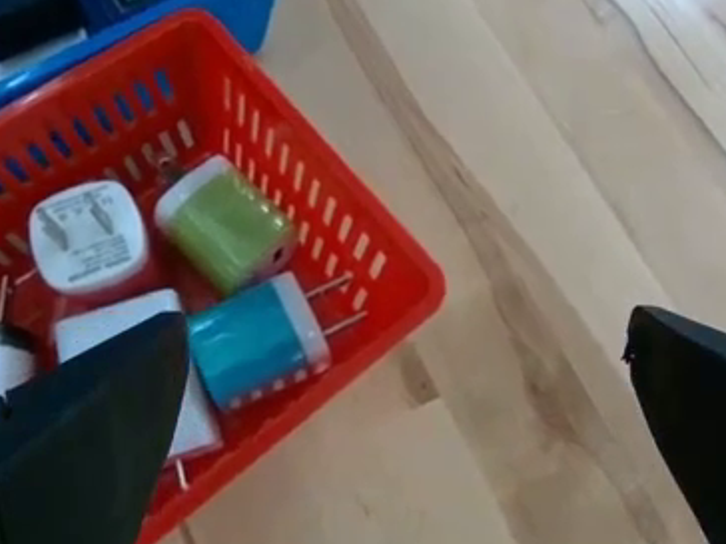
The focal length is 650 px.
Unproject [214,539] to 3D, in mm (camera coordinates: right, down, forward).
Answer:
(-43, 78, 193)

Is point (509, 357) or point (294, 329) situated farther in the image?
point (509, 357)

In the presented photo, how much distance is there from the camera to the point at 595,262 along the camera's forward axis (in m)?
0.23

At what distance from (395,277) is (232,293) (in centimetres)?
5.1

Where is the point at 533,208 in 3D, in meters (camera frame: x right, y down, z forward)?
(0.062, -0.023, 0.235)

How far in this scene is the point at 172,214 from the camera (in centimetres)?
19.2

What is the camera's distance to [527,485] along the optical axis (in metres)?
0.20

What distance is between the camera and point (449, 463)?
0.671ft

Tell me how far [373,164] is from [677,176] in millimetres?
115

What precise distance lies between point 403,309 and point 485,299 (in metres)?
0.07

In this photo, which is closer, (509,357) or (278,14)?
(509,357)

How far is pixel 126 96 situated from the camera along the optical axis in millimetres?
189

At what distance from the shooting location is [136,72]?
185 millimetres

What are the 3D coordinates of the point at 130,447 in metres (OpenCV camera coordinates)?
(-0.030, 0.023, 0.086)

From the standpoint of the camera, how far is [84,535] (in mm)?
76

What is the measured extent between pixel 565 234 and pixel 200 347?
13.3cm

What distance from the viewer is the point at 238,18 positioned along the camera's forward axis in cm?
21.4

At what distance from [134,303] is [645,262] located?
17.3cm

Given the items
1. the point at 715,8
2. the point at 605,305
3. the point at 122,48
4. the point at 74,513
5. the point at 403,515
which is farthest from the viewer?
the point at 715,8

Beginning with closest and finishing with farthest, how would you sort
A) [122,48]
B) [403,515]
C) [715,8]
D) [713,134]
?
[122,48], [403,515], [713,134], [715,8]

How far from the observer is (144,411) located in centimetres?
8.9

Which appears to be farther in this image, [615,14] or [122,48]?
[615,14]
